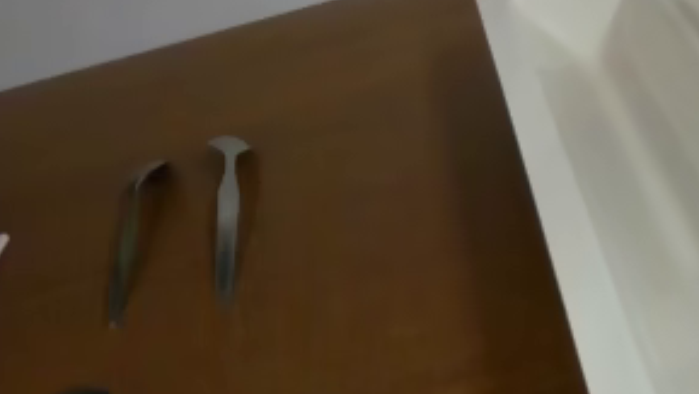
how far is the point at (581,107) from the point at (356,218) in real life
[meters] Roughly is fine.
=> 0.13 m.
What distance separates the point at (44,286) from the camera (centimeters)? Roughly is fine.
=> 45 cm.
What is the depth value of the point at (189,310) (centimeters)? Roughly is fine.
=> 39 cm.
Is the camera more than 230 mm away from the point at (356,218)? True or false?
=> True.
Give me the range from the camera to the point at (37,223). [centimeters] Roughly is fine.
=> 50 cm.
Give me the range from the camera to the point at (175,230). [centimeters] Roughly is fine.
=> 45 cm.
